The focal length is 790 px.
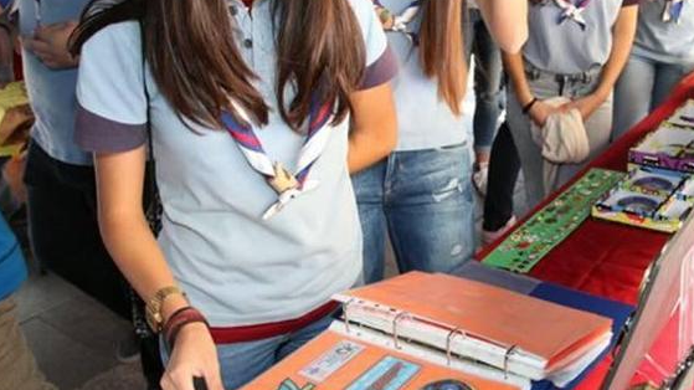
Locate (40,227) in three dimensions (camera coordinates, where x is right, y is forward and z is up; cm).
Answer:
(-72, 196, -8)

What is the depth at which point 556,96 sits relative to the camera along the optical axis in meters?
2.06

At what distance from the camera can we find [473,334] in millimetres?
897

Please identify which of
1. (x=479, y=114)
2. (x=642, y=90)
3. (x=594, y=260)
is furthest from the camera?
(x=479, y=114)

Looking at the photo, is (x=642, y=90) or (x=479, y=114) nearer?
(x=642, y=90)

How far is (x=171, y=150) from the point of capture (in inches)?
39.3

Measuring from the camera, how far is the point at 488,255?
1.28m

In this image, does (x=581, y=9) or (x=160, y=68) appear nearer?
(x=160, y=68)

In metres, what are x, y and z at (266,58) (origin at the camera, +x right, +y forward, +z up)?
(-0.10, 1.01, 0.17)

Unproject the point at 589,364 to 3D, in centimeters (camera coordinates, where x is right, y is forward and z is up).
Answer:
(28, 92, -20)

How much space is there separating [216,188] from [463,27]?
0.77 m

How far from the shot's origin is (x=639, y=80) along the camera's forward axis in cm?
244

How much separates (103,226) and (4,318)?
0.50m

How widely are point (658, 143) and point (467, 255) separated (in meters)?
0.51

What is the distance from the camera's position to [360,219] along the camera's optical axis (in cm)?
141

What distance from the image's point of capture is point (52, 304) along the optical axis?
8.65 ft

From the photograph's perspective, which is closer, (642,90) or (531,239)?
(531,239)

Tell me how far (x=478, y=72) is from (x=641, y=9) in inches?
39.3

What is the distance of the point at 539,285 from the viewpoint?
45.2 inches

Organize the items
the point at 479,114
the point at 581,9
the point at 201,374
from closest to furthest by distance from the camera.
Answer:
the point at 201,374 → the point at 581,9 → the point at 479,114

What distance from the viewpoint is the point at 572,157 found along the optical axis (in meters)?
1.91

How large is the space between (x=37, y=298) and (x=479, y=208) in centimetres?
163

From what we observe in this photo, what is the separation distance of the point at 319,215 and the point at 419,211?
38cm
